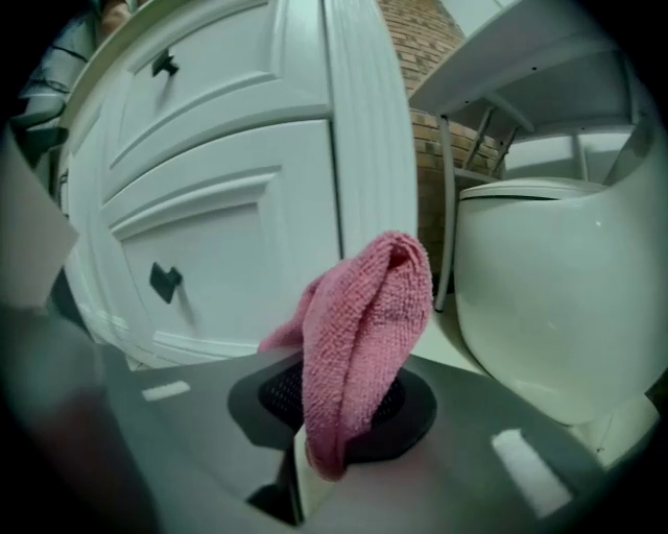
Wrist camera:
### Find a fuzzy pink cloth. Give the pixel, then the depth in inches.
(365,319), 2.6 in

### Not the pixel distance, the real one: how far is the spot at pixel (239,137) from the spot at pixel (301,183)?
approximately 2.0 in

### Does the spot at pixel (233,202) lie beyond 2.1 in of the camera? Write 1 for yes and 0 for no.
1

